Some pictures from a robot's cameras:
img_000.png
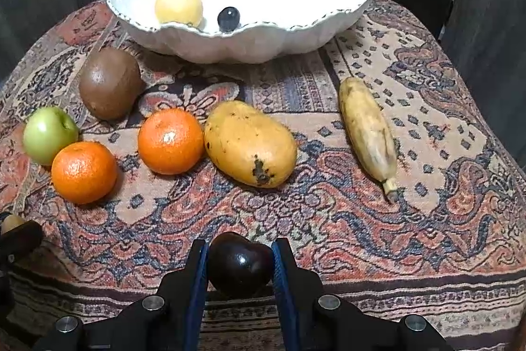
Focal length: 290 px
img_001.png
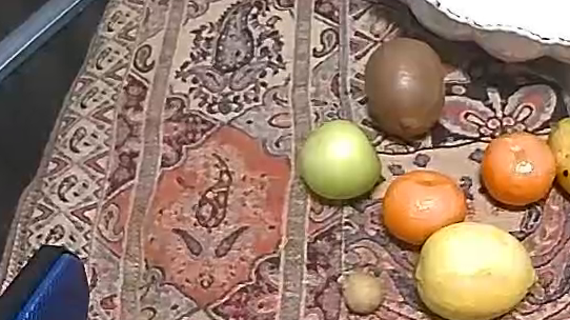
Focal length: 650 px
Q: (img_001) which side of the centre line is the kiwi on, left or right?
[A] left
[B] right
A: B
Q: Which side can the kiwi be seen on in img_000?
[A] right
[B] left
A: B
